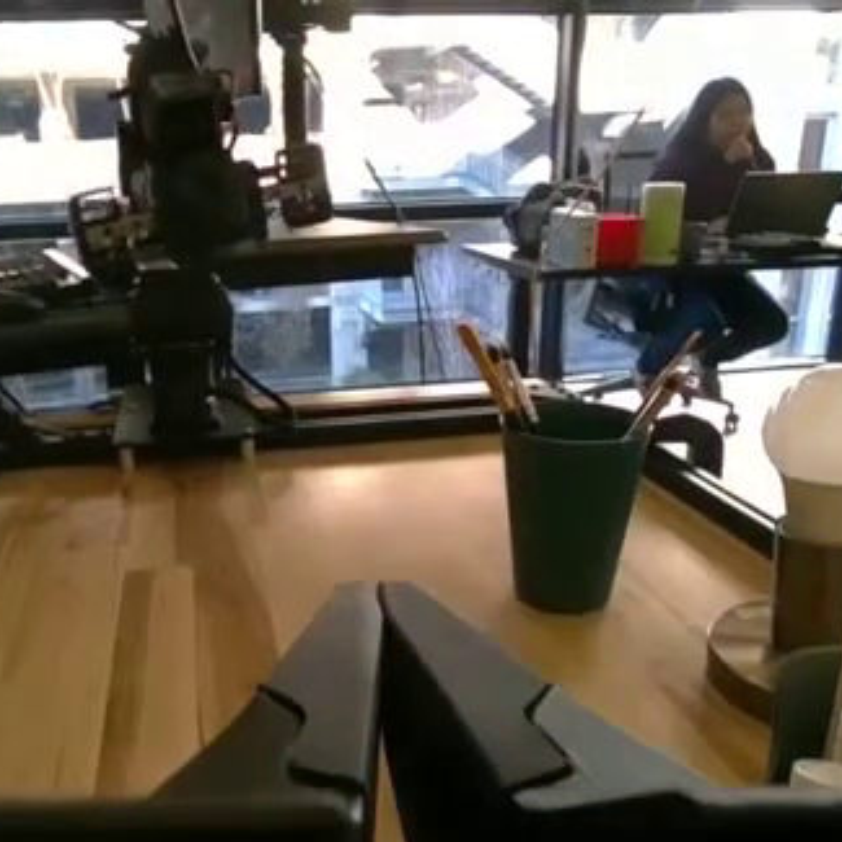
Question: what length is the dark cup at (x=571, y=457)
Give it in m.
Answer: ~0.123 m

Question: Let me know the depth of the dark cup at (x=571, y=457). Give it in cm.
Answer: ~43.4 cm

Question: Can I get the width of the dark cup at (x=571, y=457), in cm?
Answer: ~6.3 cm

